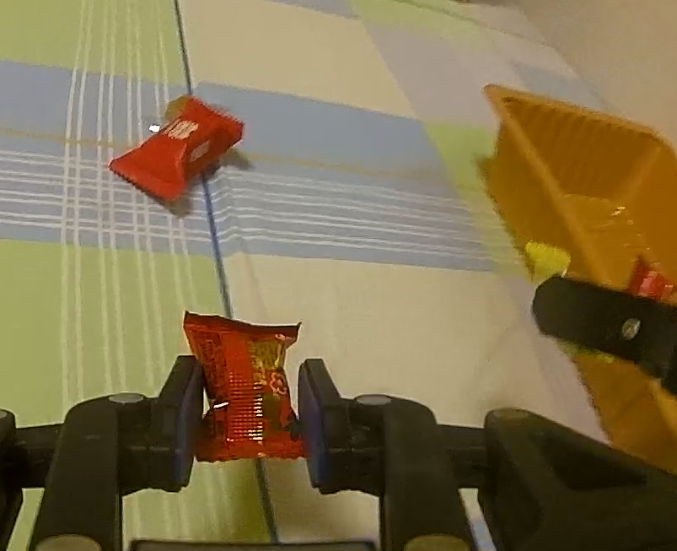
(1) Tell me the distance between the red packet at (249, 390) and pixel (214, 494).
Solution: 10.4 centimeters.
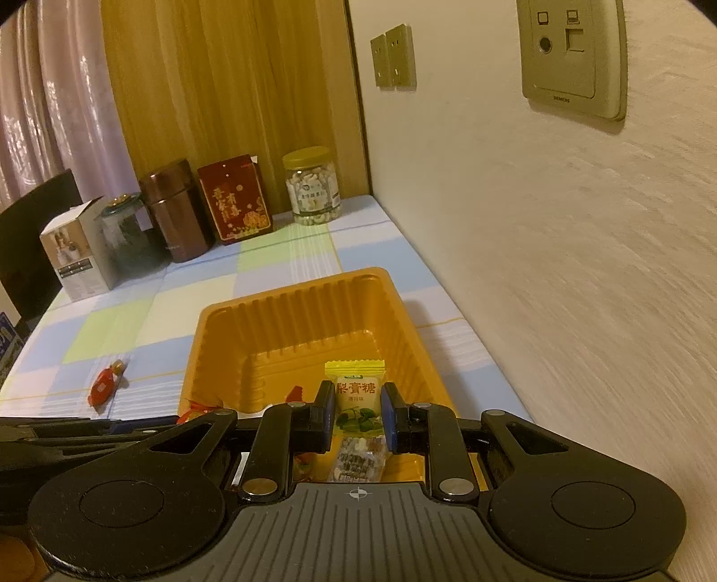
(2) Tell me the distance between the white box at (75, 250) and the wall at (560, 268).
Solution: 78.9 centimeters.
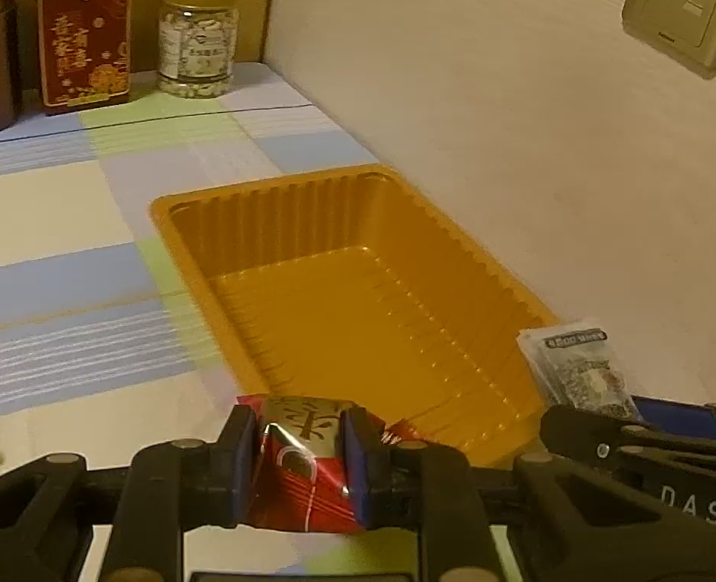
(3) Tell me the distance between the red foil snack packet at (303, 470) and the checked cloth at (27, 240).
Solution: 40.4 centimeters.
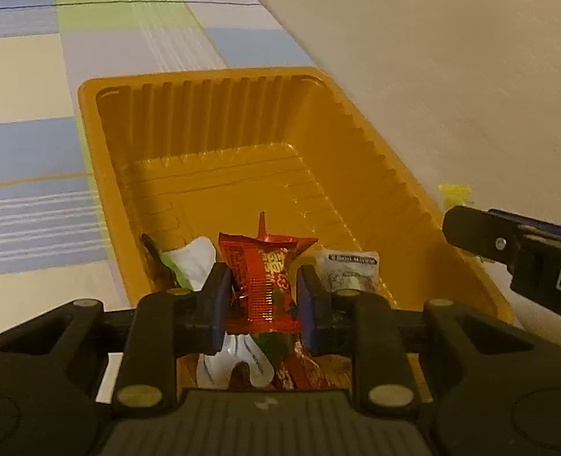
(4) Tell me the distance between the small grey-and-white sachet at (348, 271) and the orange tray at (185, 92).
Solution: 17.6 centimeters.
